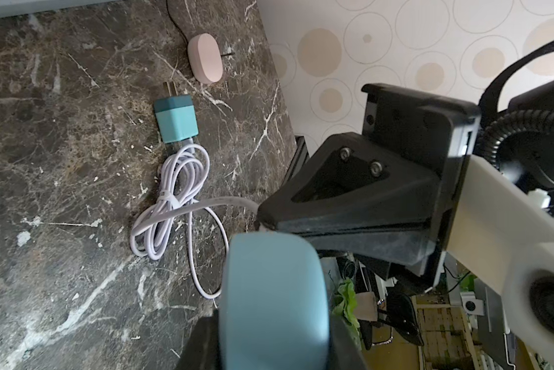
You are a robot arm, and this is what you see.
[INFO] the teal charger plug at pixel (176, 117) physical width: 41 millimetres
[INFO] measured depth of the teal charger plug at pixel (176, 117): 350 millimetres
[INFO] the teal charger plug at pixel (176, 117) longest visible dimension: 63 millimetres
